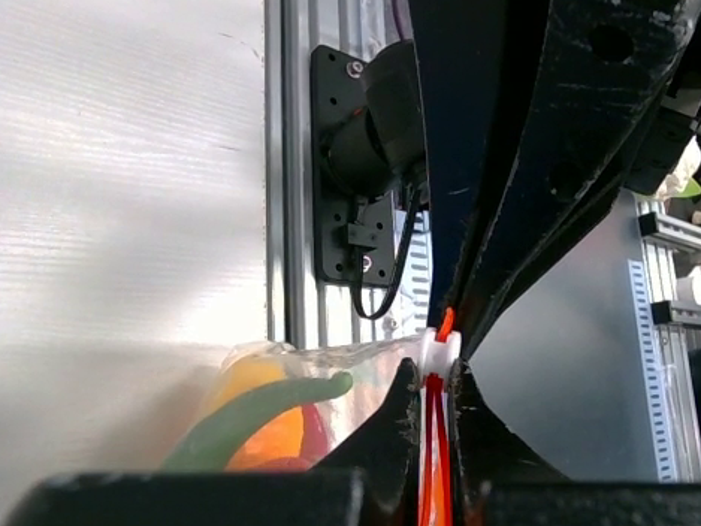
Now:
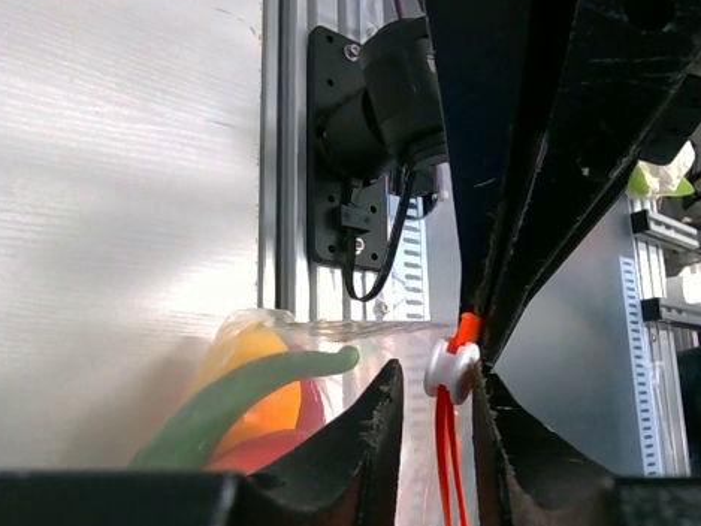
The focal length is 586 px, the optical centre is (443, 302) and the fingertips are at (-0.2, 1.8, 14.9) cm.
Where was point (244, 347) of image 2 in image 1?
[243, 377]
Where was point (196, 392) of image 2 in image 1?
[199, 422]
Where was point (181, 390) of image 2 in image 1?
[188, 419]
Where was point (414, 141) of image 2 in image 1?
[418, 161]
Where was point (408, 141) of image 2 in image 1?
[412, 161]
